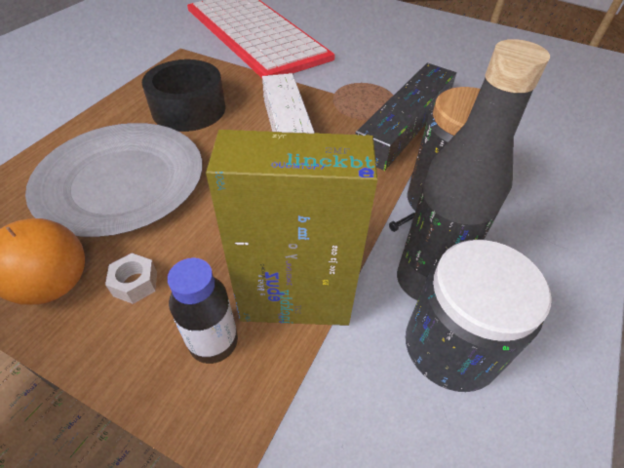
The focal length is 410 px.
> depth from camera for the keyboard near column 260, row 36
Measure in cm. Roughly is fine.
Approx. 70cm
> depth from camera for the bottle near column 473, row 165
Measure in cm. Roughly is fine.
Approx. 28cm
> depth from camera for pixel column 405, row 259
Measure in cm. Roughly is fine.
Approx. 38cm
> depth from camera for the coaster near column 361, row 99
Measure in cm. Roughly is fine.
Approx. 60cm
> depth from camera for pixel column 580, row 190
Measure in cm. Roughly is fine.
Approx. 50cm
